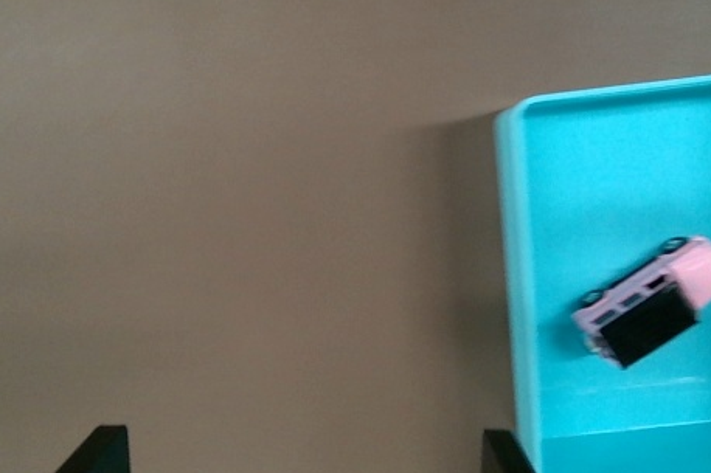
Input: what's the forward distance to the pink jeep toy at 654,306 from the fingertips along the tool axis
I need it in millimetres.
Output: 305 millimeters.
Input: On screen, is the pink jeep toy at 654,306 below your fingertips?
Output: No.
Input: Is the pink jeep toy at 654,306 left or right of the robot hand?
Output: Right.
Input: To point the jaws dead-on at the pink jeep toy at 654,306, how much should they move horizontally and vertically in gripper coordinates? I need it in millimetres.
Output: 254 millimeters to the right; 41 millimeters down.
